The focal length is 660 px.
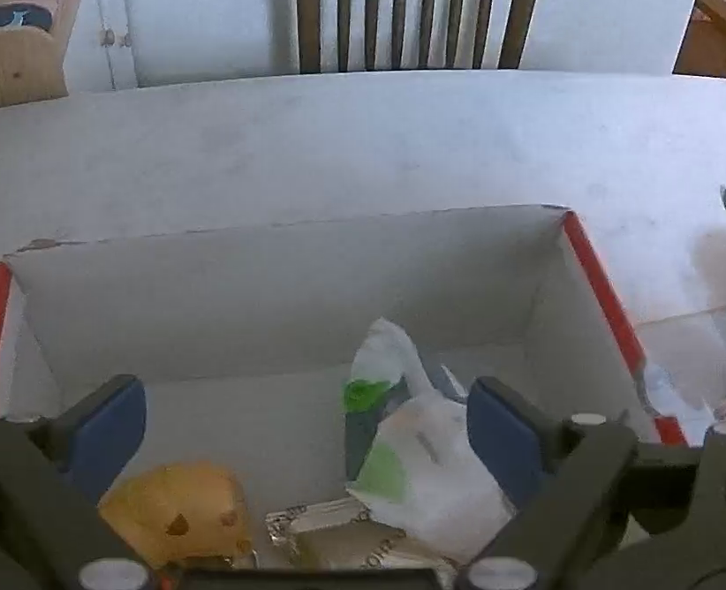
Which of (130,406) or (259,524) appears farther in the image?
(259,524)

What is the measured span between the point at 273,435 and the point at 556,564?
0.955 feet

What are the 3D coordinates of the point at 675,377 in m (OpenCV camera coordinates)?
(0.200, 0.056, 0.387)

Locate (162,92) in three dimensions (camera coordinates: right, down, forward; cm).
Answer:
(-17.5, -17.6, 54.0)

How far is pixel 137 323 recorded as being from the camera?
31.8 cm

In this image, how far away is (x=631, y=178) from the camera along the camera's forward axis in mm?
510

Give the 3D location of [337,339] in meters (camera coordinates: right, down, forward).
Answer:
(-0.013, 0.024, 0.356)

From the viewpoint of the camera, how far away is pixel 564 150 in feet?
1.726

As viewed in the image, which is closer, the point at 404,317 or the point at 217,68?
the point at 404,317

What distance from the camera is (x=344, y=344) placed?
1.177 feet

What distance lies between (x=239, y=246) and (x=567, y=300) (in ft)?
0.532

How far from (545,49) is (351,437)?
1.257 metres

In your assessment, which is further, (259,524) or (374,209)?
(374,209)

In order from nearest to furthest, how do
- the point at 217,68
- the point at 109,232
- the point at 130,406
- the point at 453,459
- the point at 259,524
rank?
the point at 130,406
the point at 453,459
the point at 259,524
the point at 109,232
the point at 217,68

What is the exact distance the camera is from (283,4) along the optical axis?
1.145m

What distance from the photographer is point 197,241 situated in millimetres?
290

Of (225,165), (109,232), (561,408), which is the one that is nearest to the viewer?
(561,408)

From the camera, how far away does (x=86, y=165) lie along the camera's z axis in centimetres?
47.5

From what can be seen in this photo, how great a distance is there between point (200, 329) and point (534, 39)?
1.232 metres

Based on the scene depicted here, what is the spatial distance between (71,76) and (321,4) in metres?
0.606

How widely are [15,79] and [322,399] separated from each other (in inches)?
16.35

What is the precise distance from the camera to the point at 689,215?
48.8cm

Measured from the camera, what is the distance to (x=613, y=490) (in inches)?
3.40
